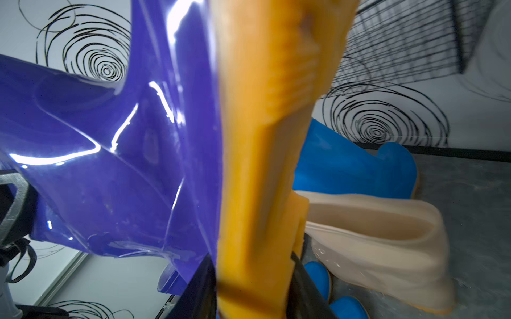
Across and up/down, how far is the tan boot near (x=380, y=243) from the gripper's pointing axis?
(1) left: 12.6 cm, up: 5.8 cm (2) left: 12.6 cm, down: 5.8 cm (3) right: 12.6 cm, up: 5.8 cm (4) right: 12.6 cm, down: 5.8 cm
4
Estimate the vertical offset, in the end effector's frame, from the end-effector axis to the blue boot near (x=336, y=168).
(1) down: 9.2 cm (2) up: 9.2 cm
1
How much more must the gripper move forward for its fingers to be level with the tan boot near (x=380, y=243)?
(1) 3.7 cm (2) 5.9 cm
2
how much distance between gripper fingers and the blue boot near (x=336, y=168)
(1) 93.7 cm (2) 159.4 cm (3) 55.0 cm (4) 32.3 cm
4
